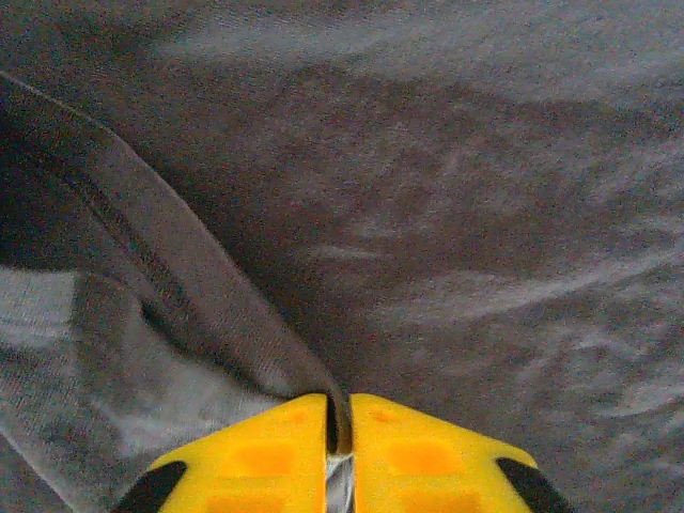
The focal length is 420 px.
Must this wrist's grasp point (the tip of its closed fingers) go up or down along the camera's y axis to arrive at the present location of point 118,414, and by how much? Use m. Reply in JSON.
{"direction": "down", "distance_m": 0.021}

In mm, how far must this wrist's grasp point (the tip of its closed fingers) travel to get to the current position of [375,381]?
61

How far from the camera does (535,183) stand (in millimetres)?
139

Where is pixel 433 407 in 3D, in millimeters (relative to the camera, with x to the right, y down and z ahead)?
(36, 55, 153)

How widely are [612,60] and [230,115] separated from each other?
0.124 meters

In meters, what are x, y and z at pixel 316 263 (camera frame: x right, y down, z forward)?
(-0.007, 0.002, 0.145)

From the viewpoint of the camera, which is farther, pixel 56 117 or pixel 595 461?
pixel 595 461

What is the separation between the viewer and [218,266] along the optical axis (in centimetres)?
14.1

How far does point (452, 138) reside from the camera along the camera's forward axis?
0.450 ft

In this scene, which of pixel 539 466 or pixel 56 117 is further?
pixel 539 466

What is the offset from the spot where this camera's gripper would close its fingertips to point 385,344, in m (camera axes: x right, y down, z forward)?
(0.017, -0.004, 0.057)

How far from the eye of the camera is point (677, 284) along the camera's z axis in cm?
14.3

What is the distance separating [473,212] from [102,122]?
128 millimetres

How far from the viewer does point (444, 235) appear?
142 mm

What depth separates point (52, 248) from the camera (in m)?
0.146

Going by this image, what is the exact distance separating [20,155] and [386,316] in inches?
5.33

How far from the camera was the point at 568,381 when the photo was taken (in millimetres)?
150

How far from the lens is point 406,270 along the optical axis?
14.5 centimetres

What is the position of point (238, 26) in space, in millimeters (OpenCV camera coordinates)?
(-31, -74, 133)

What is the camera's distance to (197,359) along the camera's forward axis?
0.468 feet

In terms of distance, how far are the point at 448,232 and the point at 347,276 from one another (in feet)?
0.122

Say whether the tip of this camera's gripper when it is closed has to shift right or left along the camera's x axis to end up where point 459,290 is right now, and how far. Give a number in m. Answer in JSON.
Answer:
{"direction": "right", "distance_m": 0.042}

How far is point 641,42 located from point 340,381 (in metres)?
0.149
